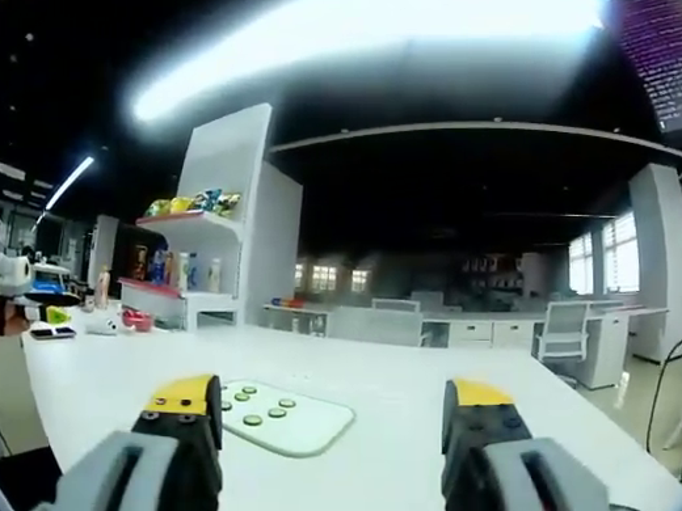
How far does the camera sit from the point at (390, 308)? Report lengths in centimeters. The camera is 234.6 centimeters from the point at (390, 308).
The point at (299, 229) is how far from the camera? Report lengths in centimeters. Roughly 458.1 centimeters from the viewpoint.
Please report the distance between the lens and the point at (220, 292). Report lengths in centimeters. Roughly 135.9 centimeters.
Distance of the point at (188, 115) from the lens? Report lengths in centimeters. Roughly 259.8 centimeters.
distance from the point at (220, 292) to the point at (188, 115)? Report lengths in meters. About 2.507 meters.
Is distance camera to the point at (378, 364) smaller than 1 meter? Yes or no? Yes
